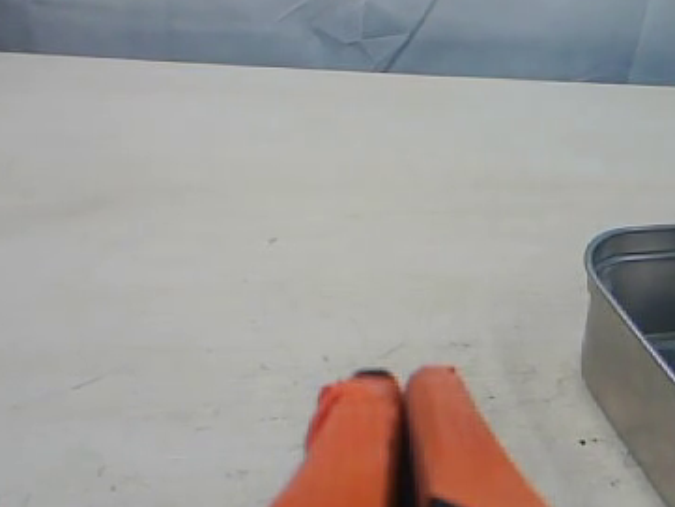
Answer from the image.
- how far away is the surface at (0, 135) from the camera in this shot
1. 220.9 centimetres
2. 437.8 centimetres
3. 56.3 centimetres
4. 111.5 centimetres
- 3
- Which one's further back, the surface at (567, 375) or the surface at (270, 105)?
1. the surface at (567, 375)
2. the surface at (270, 105)
- 2
- For the surface at (457, 34) and the surface at (591, 362), which is farther from the camera?
1. the surface at (591, 362)
2. the surface at (457, 34)
- 2
- Give an estimate of the distance between the surface at (0, 135) and the surface at (567, 375).
1. 36.0 centimetres
2. 61.0 centimetres
- 1
